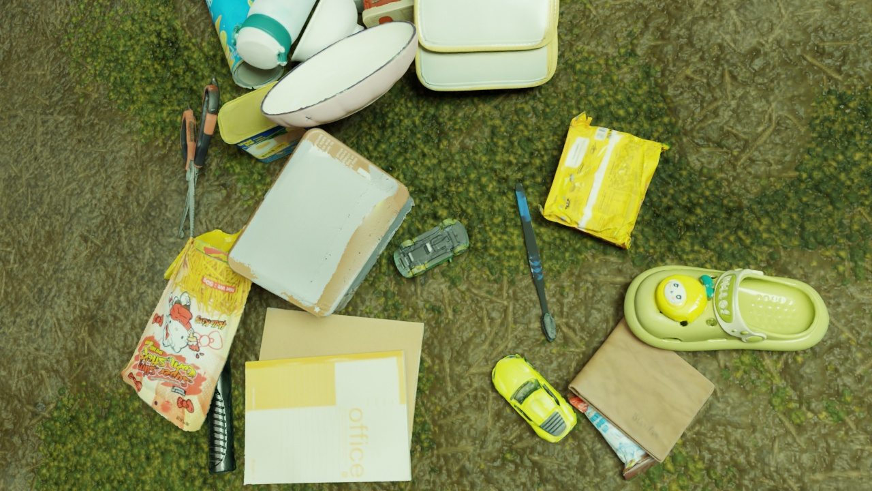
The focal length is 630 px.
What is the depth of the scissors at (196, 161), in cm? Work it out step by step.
Edge pixels: (205, 87), (179, 237)
Actual span parallel to the image plane ≈ 19.8 cm
Span in pixels = √((205 - 179)² + (237 - 87)²) = 152 px
Depth = focal length · actual span / span in pixels = 630 · 19.8 / 152 = 82.1 cm
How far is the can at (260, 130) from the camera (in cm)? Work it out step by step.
Edge pixels: (238, 97), (277, 158)
Actual span parallel to the image plane ≈ 9.3 cm
Span in pixels = √((277 - 238)² + (158 - 97)²) = 72 px
Depth = focal length · actual span / span in pixels = 630 · 9.3 / 72 = 81.4 cm
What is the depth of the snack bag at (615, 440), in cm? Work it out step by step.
Edge pixels: (567, 394), (649, 467)
Actual span parallel to the image plane ≈ 11.3 cm
Span in pixels = √((649 - 567)² + (467 - 394)²) = 110 px
Depth = focal length · actual span / span in pixels = 630 · 11.3 / 110 = 64.7 cm
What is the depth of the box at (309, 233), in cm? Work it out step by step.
Edge pixels: (364, 157), (274, 294)
Actual span parallel to the image plane ≈ 18.5 cm
Span in pixels = √((364 - 274)² + (294 - 157)²) = 164 px
Depth = focal length · actual span / span in pixels = 630 · 18.5 / 164 = 71.1 cm
